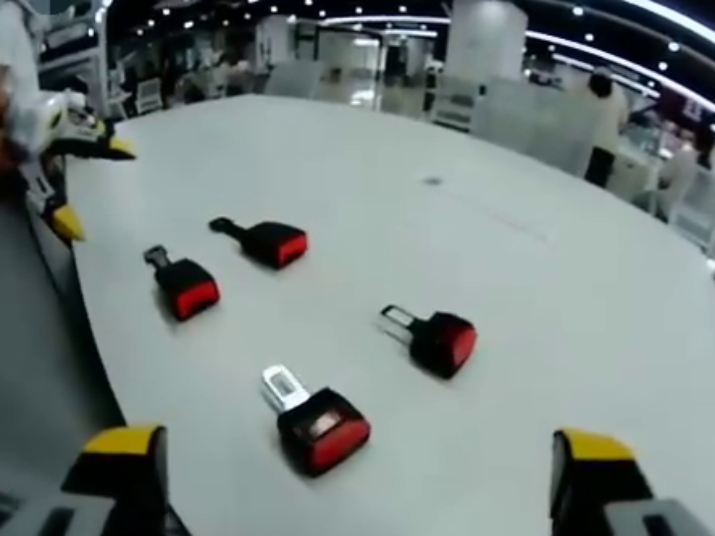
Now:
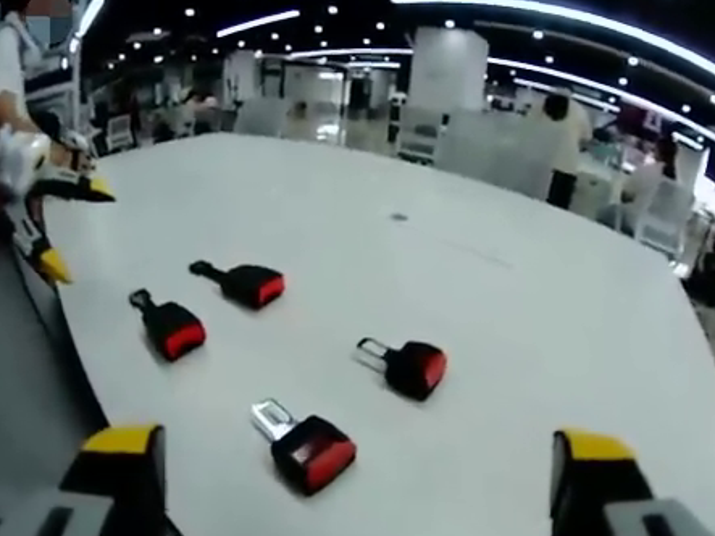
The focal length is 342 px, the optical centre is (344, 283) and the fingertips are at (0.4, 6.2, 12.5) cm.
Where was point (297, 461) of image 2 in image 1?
[304, 438]
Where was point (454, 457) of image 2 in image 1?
[475, 443]
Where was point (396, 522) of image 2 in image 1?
[406, 511]
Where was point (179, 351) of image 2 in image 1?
[191, 310]
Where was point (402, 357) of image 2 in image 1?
[429, 329]
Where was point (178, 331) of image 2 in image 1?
[191, 290]
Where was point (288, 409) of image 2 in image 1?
[299, 378]
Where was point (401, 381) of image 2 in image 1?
[426, 355]
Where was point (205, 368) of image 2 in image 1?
[218, 329]
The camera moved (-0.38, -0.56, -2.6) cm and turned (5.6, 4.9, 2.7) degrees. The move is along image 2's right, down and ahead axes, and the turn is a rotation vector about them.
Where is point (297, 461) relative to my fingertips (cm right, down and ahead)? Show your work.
In image 1: (304, 438)
Lens distortion: too large to triangulate
Depth ≈ 20.8 cm
Right of the camera ≈ -3.2 cm
Down from the camera ≈ 12.1 cm
From the fingertips = (right, down, depth) − fingertips = (-3.2, 12.1, 20.8) − (0.4, 6.2, 12.5) = (-3.6, 5.9, 8.3) cm
Between the fingers? no
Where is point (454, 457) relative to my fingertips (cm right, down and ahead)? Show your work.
In image 1: (475, 443)
Lens distortion: too large to triangulate
Depth ≈ 24.1 cm
Right of the camera ≈ 8.9 cm
Down from the camera ≈ 14.2 cm
From the fingertips = (right, down, depth) − fingertips = (8.9, 14.2, 24.1) − (0.4, 6.2, 12.5) = (8.5, 8.0, 11.6) cm
Between the fingers? no
